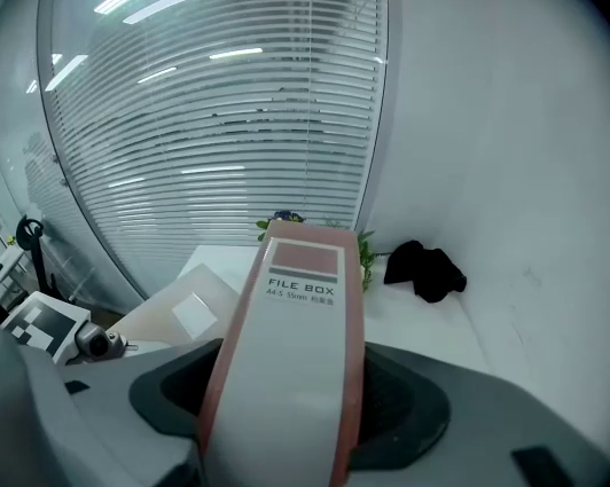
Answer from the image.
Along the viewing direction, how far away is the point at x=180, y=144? about 13.9 inches
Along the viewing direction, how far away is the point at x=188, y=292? about 11.8 inches
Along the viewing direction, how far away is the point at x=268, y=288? about 3.6 inches
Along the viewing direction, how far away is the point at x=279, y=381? about 2.5 inches
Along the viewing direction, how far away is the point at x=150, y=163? about 14.3 inches
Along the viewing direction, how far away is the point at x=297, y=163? about 16.6 inches
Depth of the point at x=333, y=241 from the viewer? about 4.5 inches
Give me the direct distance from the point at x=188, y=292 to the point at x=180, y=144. about 14.8 inches
